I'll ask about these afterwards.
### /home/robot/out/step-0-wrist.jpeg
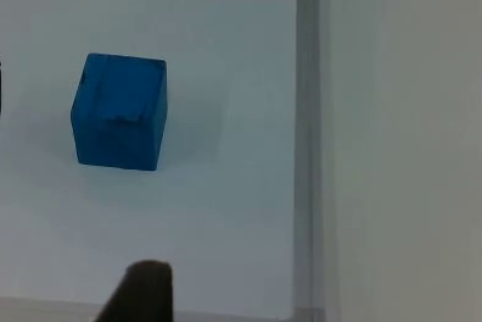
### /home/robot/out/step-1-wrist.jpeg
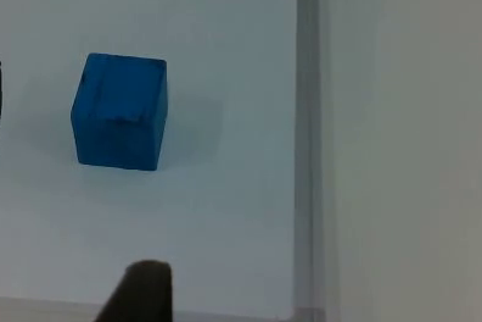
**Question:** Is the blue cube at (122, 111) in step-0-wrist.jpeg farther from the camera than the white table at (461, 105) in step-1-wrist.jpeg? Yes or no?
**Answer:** no

